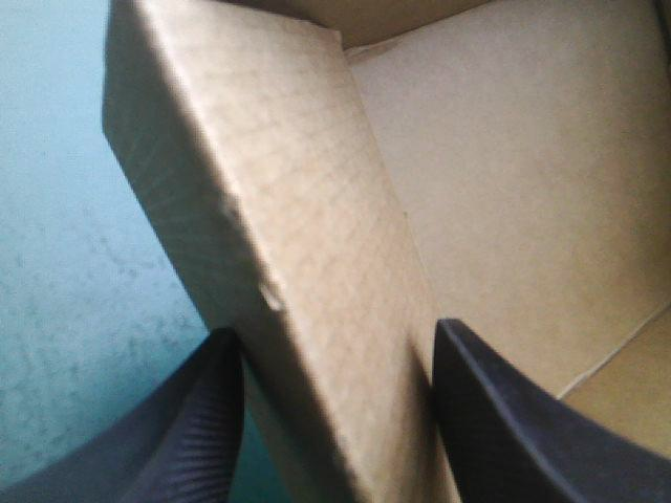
Q1. Checking: how far is the spot at pixel (88,216) from my camera right now, in mm? Roughly is fine.
A1. 359

Q2. I want to know how far the spot at pixel (435,204) is from the camera. Give it in mm. Roughly is fine.
A2. 191

Q3. Order the spot at pixel (158,342) and the spot at pixel (329,414) by distance to the camera: which is closest?
A3. spot at pixel (329,414)

Q4. Of the spot at pixel (449,287) and the spot at pixel (553,401), which is a longer way from the camera?
A4. spot at pixel (449,287)

Q5. What's the distance to the spot at pixel (419,161) from the camera position, in mm? Roughly is fine.
A5. 187

